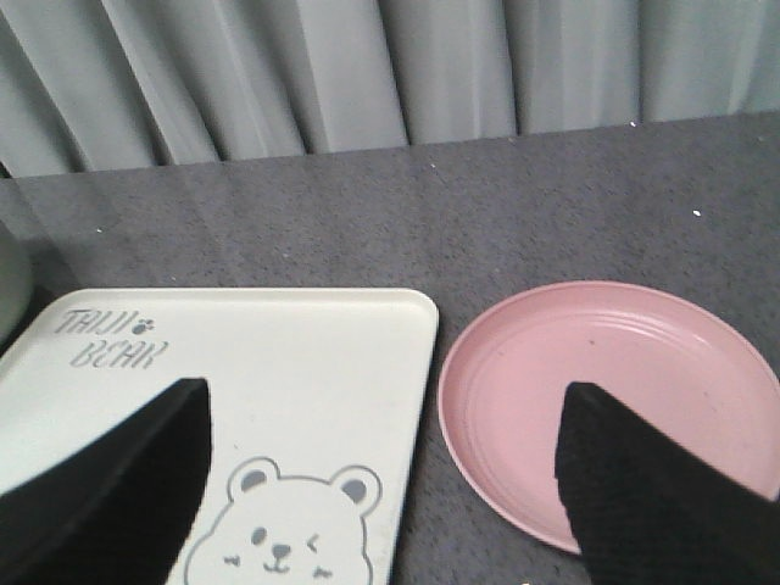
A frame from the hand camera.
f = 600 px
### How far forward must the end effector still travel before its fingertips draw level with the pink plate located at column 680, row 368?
Along where the gripper points, the separation between its tips and the pink plate located at column 680, row 368 is 24.7 cm.

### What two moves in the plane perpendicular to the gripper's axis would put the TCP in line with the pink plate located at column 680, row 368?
To line the gripper up with the pink plate located at column 680, row 368 in its own frame, it should move 19.4 cm right and 13.0 cm down.

